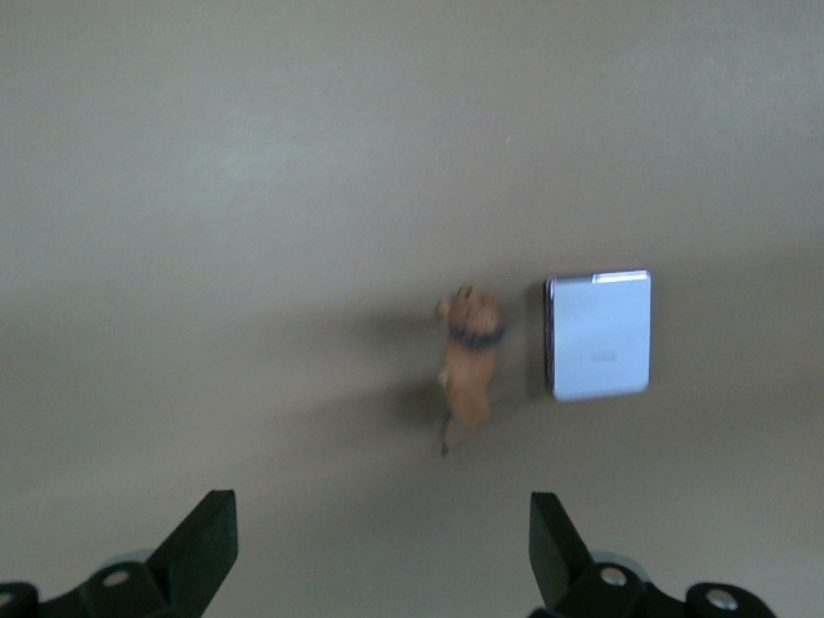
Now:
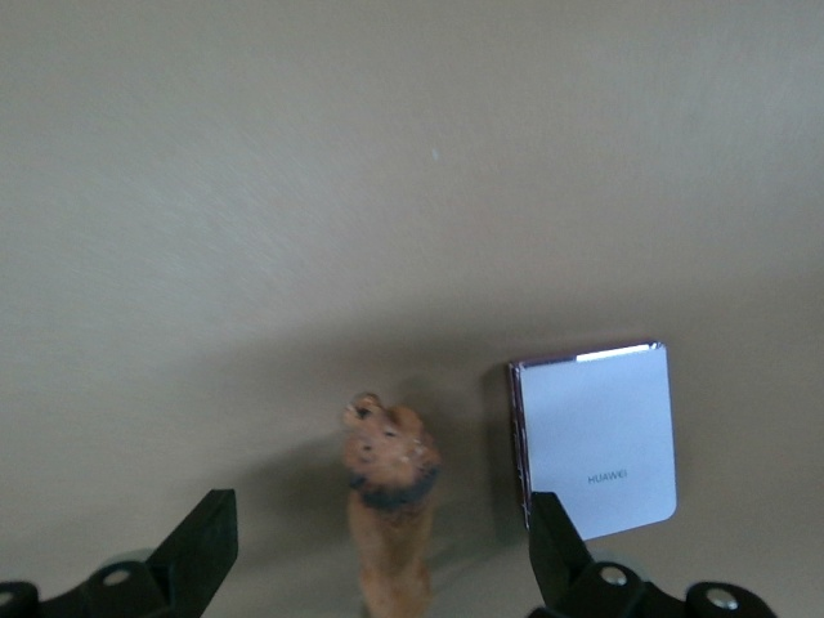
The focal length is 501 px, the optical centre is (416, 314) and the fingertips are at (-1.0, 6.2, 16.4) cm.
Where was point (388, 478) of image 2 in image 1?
[480, 331]
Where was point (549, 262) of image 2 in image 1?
[578, 214]
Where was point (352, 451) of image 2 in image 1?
[459, 316]
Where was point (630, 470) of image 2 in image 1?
[619, 355]
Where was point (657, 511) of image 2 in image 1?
[634, 385]
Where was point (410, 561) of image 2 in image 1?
[482, 384]
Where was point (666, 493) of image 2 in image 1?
[642, 374]
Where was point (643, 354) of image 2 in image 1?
[634, 282]
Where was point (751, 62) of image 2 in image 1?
[733, 81]
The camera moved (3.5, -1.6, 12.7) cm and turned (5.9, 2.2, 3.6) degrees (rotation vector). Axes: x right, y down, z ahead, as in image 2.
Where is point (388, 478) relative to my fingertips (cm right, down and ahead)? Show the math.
Match in image 1: (480, 331)
Lens distortion: small
Without the rotation = (480, 331) rotated by (-5.9, -2.2, -3.6) degrees = (464, 379)
Shift in y = 379 − 478 = -99 px
Pixels from centre = 379 − 314 = 65 px
Depth = (focal length × move down − pixels from centre × move ahead) ÷ shift = (501 × (-1.6) − 65 × 12.7) ÷ (-99) = (-801.6 − 825.5) ÷ (-99) = -1627.1 ÷ (-99) = 16.4 cm
Right of the camera = (x − centre x) × depth ÷ focal length = (388 − 416) × 16.4 ÷ 501 = -0.9 cm
Down from the camera = (y − centre y) × depth ÷ focal length = (478 − 314) × 16.4 ÷ 501 = 5.4 cm
From the fingertips = (right, down, depth) − fingertips = (-0.9, 5.4, 16.4) − (-1.0, 6.2, 16.4) = (0.1, -0.8, 0.0) cm
Between the fingers? yes
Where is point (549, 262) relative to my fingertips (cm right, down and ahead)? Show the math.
Match in image 1: (578, 214)
Lens distortion: small
Without the rotation = (578, 214) rotated by (-5.9, -2.2, -3.6) degrees = (550, 258)
Shift in y = 258 − 262 = -4 px, too small to triangulate
Estimated depth ≈ 23.4 cm
Right of the camera = (x − centre x) × depth ÷ focal length = (549 − 416) × 23.4 ÷ 501 = 6.2 cm
Down from the camera = (y − centre y) × depth ÷ focal length = (262 − 314) × 23.4 ÷ 501 = -2.4 cm
From the fingertips = (right, down, depth) − fingertips = (6.2, -2.4, 23.4) − (-1.0, 6.2, 16.4) = (7.2, -8.6, 7.0) cm
Between the fingers? no
